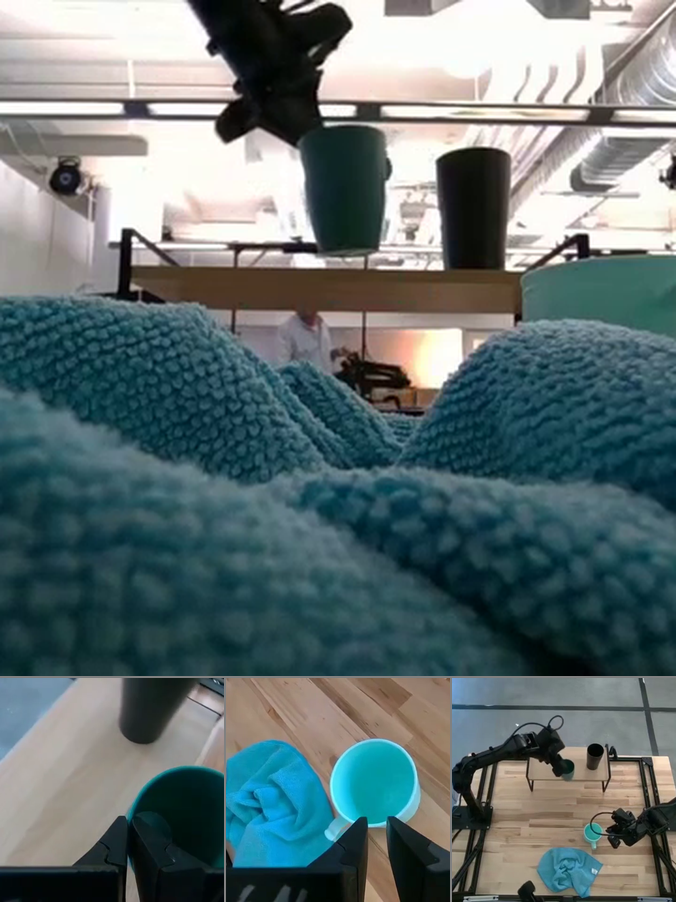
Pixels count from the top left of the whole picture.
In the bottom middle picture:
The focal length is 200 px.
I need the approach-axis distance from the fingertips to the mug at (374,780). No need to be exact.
approximately 0.16 meters

